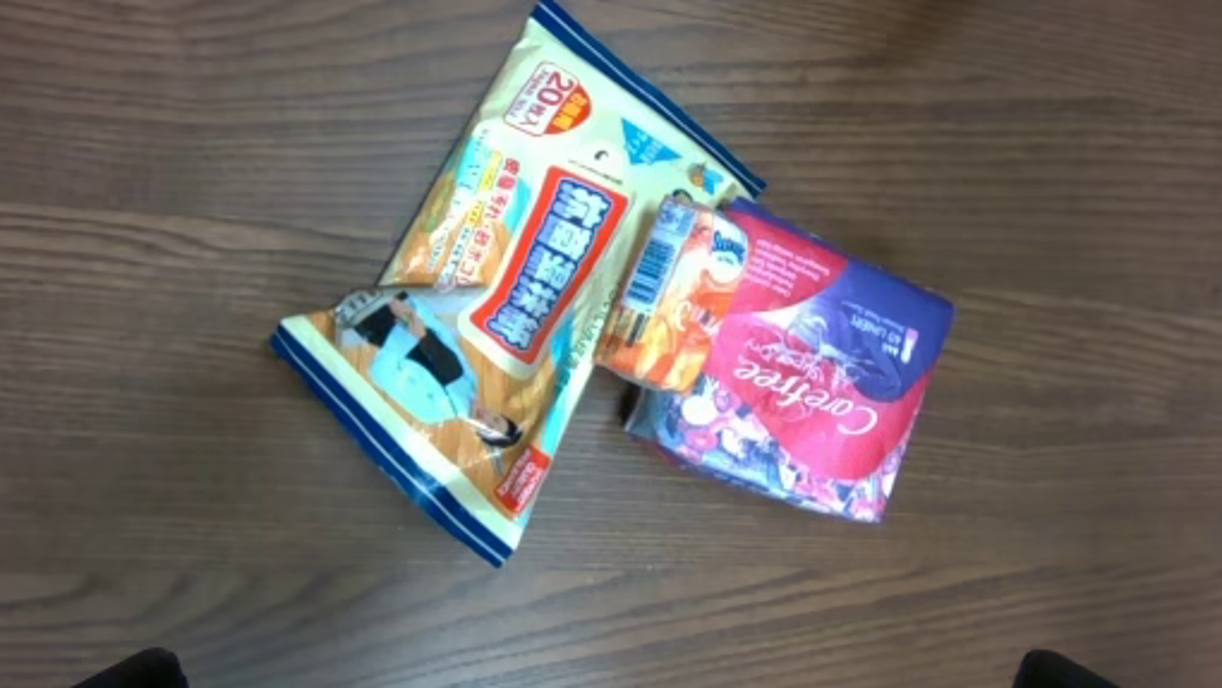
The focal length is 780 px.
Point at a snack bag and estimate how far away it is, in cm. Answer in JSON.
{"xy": [444, 360], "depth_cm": 33.4}
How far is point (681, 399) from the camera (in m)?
0.350
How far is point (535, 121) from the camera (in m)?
0.347
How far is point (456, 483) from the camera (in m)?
0.332
